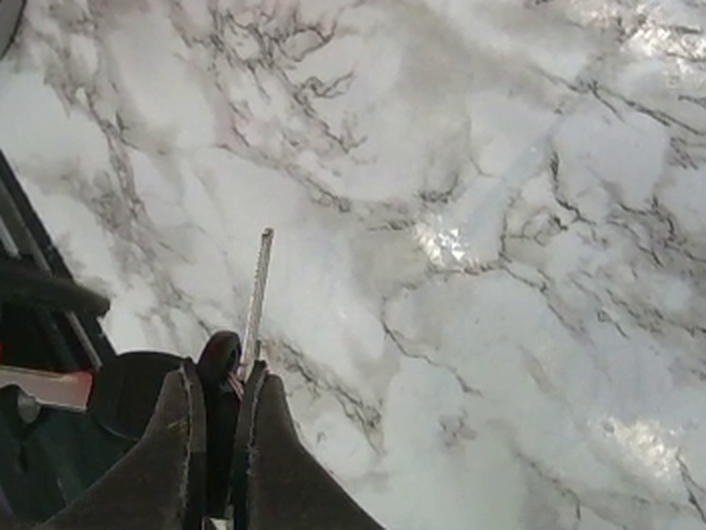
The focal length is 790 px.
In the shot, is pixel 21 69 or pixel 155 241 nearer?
pixel 155 241

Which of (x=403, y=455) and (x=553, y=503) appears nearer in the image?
(x=553, y=503)

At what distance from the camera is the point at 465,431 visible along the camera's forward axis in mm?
313

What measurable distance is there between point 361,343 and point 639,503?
12.8cm

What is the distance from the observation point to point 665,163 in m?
0.274

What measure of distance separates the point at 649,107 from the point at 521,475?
0.452ft

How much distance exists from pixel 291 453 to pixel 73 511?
2.9 cm

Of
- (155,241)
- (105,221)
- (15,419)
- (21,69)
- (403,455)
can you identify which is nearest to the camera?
(403,455)

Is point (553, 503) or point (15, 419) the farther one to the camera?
point (15, 419)

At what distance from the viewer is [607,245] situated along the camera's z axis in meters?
0.284

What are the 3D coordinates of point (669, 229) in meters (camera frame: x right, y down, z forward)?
(0.103, -0.012, 0.272)

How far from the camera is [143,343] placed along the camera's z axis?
0.444 m

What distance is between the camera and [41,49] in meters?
0.541

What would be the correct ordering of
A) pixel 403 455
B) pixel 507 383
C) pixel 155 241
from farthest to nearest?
pixel 155 241, pixel 403 455, pixel 507 383

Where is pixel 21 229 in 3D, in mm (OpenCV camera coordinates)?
(-238, -26, 540)

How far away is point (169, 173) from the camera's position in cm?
44.0

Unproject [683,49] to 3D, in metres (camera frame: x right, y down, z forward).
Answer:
(0.108, -0.071, 0.273)

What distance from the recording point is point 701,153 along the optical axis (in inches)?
10.52

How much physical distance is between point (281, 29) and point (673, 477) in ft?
0.869

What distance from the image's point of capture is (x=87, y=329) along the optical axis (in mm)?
482

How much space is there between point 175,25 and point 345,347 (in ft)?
0.723

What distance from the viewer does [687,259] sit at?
26.7cm

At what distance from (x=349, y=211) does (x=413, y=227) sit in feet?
0.118
